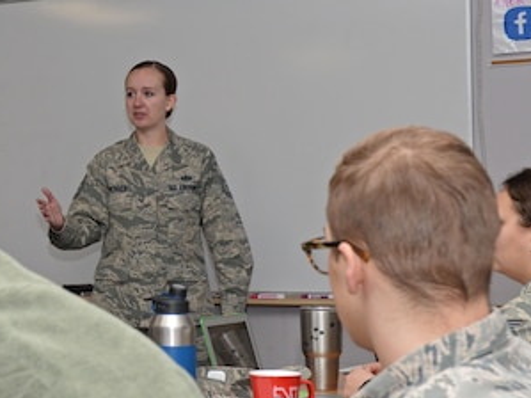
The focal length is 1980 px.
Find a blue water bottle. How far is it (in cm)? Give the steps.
Location: (174, 327)
Opposite edges: (166, 285), (190, 375)
Span in the image = sqrt((190 - 166)**2 + (375 - 285)**2) = 93 px
Actual span ~ 18.7 cm
Distance = focal length * actual span / span in the image = 1980 * 18.7 / 93 = 398.1 cm
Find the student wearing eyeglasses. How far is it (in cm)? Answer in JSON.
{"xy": [412, 326], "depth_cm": 285.4}
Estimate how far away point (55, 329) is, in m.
2.265
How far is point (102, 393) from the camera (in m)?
2.235
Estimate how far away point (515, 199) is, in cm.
446.4
